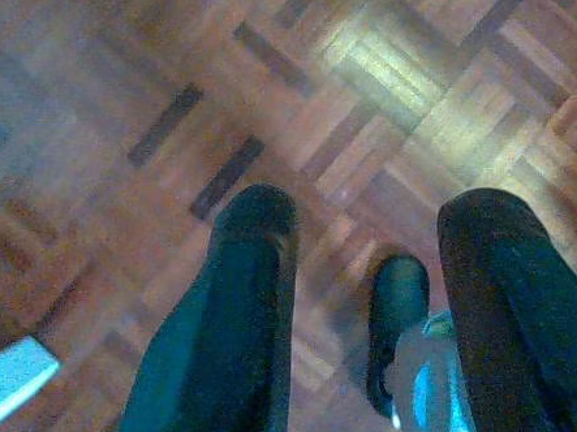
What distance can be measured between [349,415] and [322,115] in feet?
1.20

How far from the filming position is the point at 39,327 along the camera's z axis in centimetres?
66.8

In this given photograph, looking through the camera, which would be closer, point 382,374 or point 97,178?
point 382,374

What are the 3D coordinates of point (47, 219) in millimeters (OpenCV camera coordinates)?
(-288, 3, 659)

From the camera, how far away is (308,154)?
2.094 feet

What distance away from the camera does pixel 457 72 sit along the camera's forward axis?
62.4 centimetres

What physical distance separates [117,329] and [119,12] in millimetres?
383

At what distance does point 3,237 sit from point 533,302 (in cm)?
70.6

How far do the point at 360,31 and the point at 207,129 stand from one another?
0.720 feet

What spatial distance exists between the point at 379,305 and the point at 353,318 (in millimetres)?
61

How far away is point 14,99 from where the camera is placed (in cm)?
65.2

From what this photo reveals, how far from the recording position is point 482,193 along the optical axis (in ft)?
0.29

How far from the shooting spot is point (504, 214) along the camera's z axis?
78mm

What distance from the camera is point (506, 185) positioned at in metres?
0.63

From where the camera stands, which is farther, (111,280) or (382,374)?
(111,280)

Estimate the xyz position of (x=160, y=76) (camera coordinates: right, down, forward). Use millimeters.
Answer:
(-153, -169, 641)

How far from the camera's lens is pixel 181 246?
2.145ft

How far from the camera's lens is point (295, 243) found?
0.300 feet

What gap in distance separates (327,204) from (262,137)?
0.372 feet

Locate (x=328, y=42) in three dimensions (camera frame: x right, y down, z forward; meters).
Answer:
(0.049, -0.211, 0.628)
